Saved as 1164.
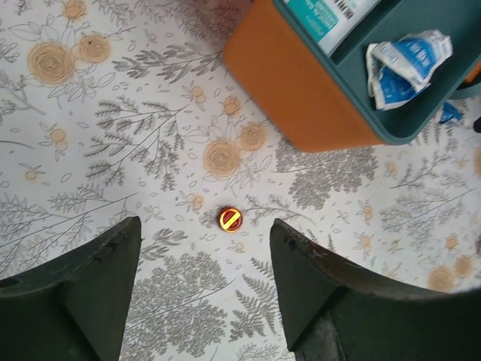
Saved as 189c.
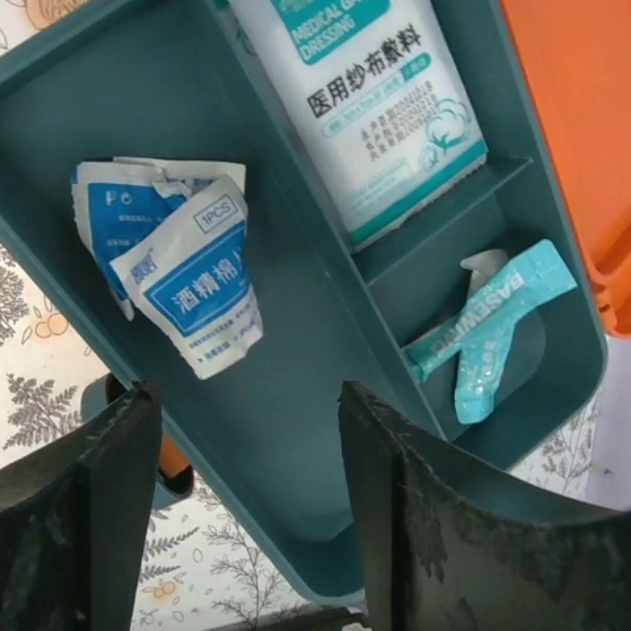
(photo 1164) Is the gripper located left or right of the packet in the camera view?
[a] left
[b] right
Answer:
[a] left
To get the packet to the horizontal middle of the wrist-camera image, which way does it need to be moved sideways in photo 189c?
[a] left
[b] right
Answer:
[b] right
